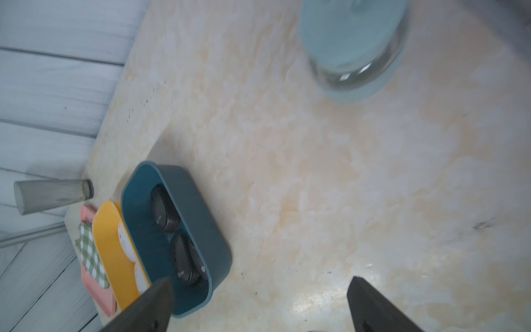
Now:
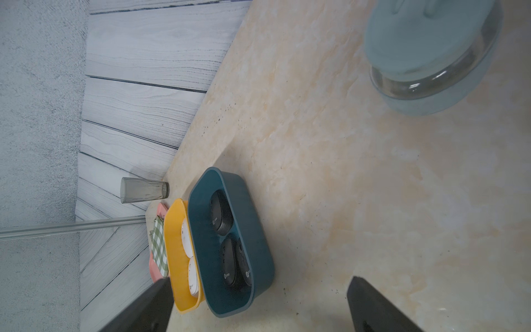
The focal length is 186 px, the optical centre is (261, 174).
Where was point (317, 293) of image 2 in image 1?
[272, 272]
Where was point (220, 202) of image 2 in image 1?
[162, 198]
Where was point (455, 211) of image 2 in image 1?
[376, 186]
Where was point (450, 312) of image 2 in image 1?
[373, 266]
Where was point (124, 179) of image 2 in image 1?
[18, 184]
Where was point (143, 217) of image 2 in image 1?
[61, 224]
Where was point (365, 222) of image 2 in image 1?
[309, 202]
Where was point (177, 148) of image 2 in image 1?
[94, 136]
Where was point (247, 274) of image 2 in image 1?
[203, 268]
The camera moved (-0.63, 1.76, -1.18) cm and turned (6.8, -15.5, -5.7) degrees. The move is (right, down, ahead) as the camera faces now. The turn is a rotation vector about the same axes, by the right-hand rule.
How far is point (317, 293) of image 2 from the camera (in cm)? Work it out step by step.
Match in image 1: (272, 272)
Lens distortion: small, but non-square pixels can throw off triangulation
Depth ≈ 26.7 cm
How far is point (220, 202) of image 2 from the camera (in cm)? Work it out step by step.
Match in image 1: (162, 198)
Lens distortion: small
Corrected for the turn = (162, 198) rotated by (-6.8, 15.5, 5.7) degrees = (216, 211)
Parallax in y = 211 - 202 = 9 px, too small to triangulate
Depth ≈ 40.1 cm
